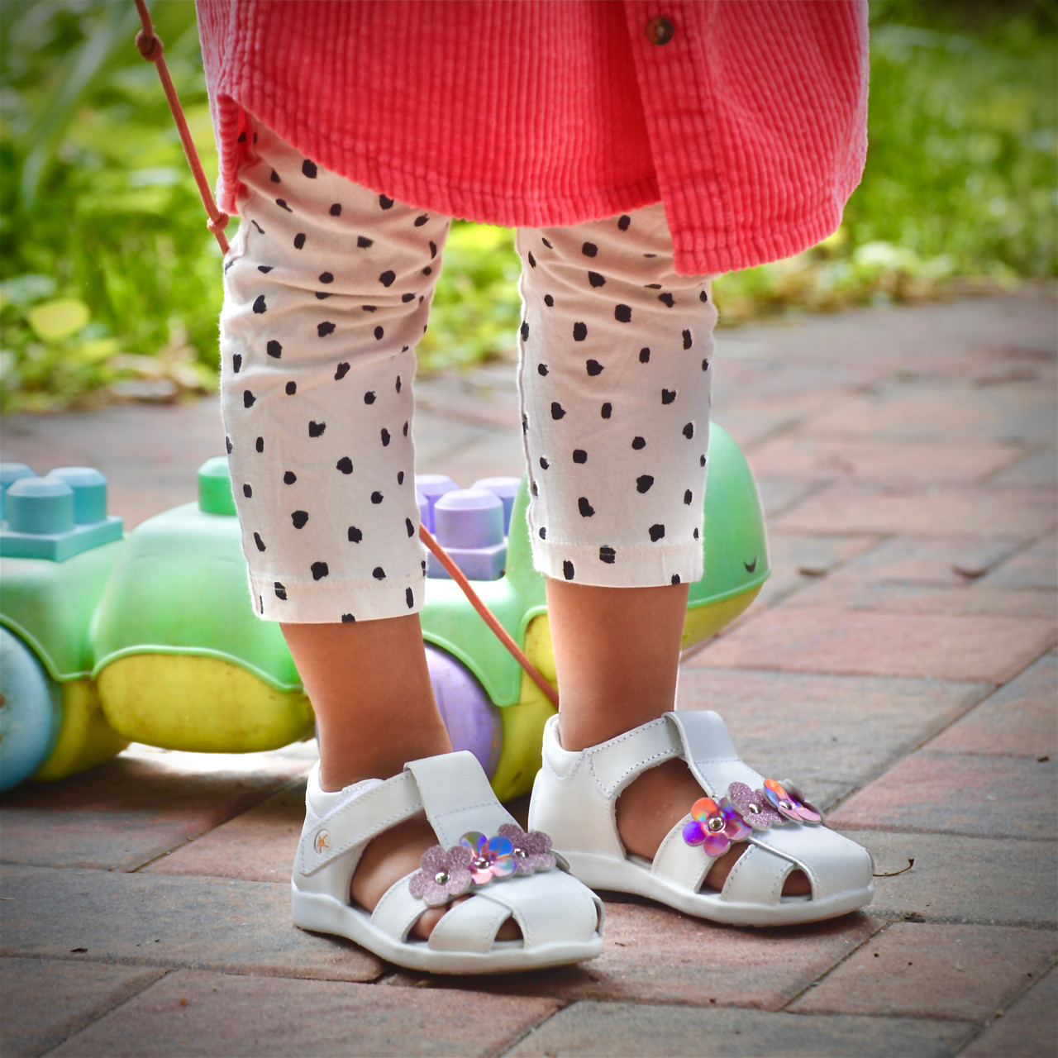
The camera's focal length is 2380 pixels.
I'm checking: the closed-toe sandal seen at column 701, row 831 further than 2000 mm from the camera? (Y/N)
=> N
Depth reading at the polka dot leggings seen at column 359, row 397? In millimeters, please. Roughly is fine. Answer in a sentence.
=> I'd estimate 931 mm.
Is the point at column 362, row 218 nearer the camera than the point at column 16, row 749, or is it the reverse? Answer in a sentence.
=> The point at column 362, row 218 is nearer.
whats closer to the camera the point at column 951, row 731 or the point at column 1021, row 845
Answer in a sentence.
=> The point at column 1021, row 845 is the nearer one.
